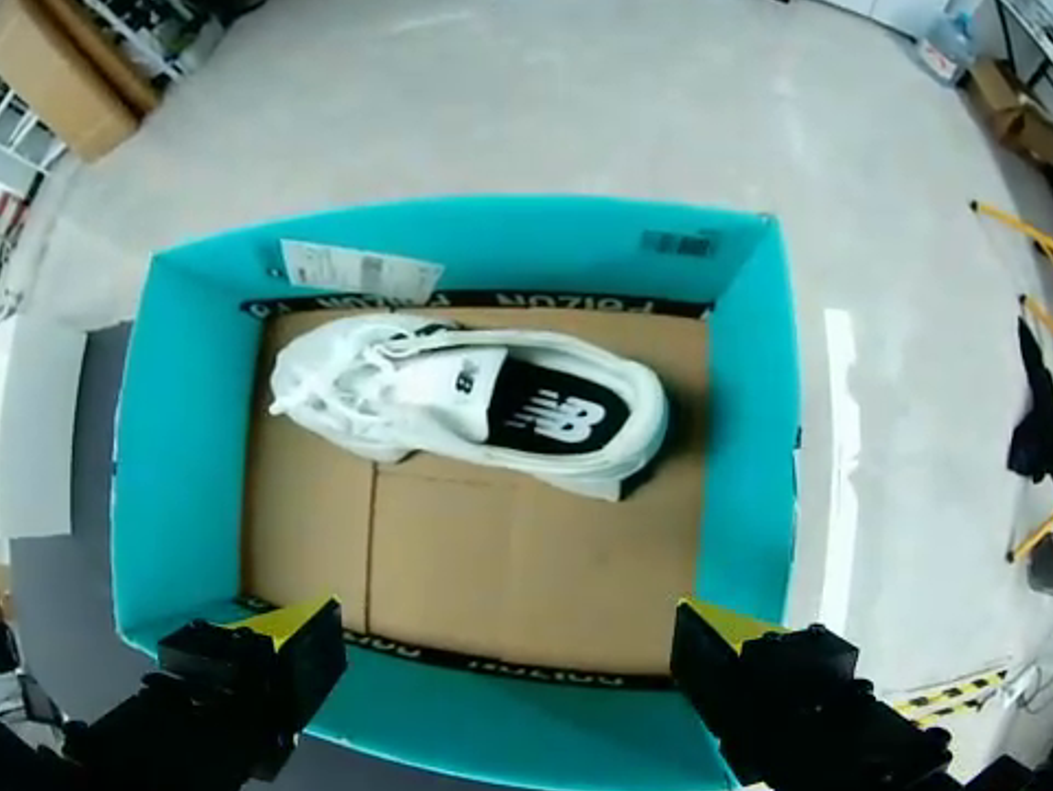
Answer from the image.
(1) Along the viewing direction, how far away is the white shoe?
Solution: Around 247 mm
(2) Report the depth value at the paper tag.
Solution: Around 285 mm
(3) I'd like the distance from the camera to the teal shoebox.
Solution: Around 276 mm
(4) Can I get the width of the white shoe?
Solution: Around 75 mm
